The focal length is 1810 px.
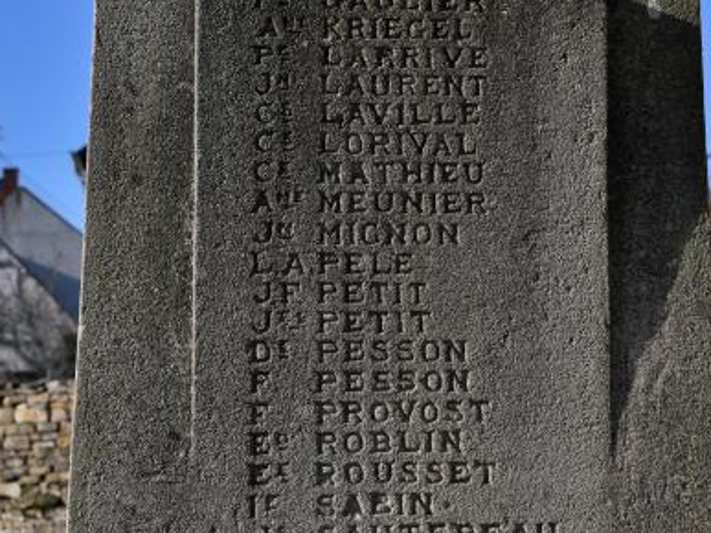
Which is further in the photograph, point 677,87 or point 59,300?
point 59,300

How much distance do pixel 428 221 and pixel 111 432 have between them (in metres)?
0.94

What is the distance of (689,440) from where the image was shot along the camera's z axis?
177 inches

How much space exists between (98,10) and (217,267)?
0.72 m

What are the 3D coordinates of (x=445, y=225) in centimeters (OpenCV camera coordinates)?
(22, -10, 452)

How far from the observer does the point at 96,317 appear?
4439mm

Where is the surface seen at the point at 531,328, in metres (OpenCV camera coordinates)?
(0.44, 0.15, 4.48)

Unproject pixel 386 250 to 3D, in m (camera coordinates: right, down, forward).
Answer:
(0.08, -0.04, 4.50)

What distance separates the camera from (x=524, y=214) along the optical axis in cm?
452

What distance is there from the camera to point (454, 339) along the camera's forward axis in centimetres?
448

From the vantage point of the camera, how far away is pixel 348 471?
4.46 meters

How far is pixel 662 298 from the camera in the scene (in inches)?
180

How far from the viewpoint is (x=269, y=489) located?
14.5 ft

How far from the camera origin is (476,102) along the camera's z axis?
4.59 meters

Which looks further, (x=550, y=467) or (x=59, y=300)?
(x=59, y=300)

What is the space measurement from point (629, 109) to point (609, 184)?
22 cm

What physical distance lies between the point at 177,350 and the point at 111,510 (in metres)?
0.42

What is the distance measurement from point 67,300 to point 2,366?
294 inches

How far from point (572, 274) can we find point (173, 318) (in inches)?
39.1

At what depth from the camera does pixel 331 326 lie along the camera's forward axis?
4.50 meters
